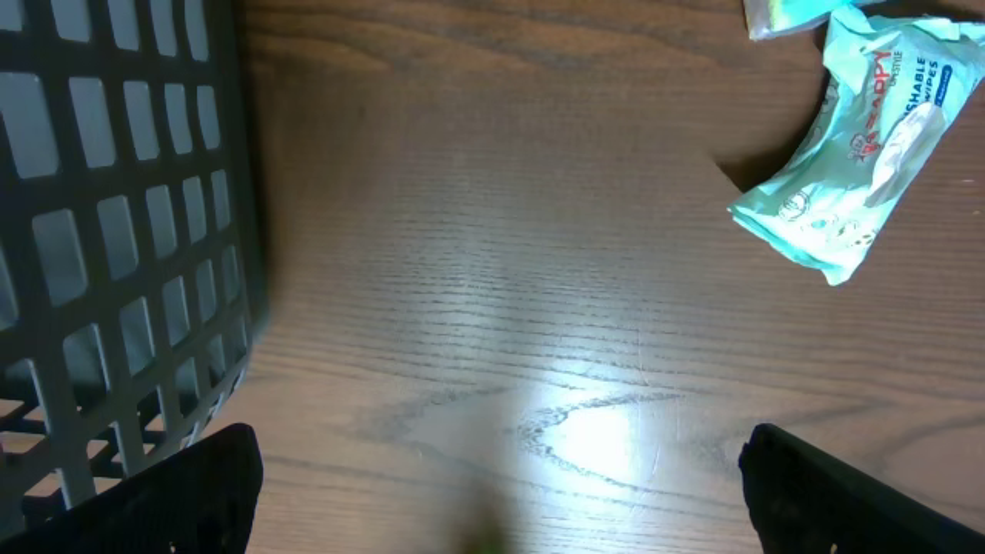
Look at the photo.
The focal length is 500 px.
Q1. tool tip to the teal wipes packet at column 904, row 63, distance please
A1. 0.226 m

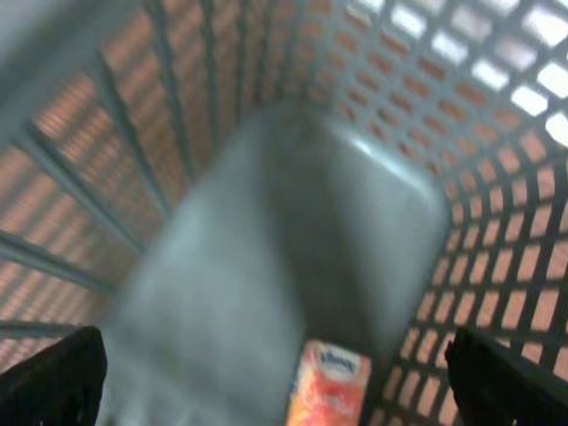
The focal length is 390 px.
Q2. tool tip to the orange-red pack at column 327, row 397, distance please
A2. 0.237 m

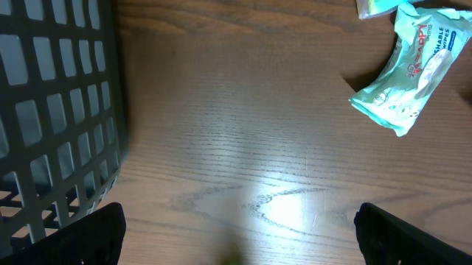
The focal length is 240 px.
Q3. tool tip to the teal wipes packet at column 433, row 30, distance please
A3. 0.226 m

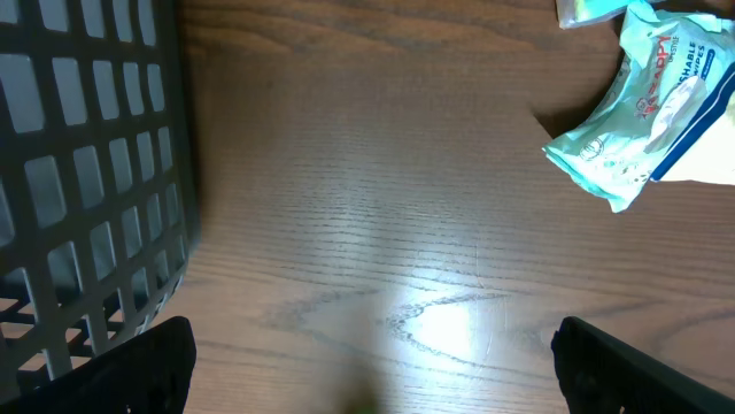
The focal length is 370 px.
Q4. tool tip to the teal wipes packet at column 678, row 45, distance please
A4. 0.228 m

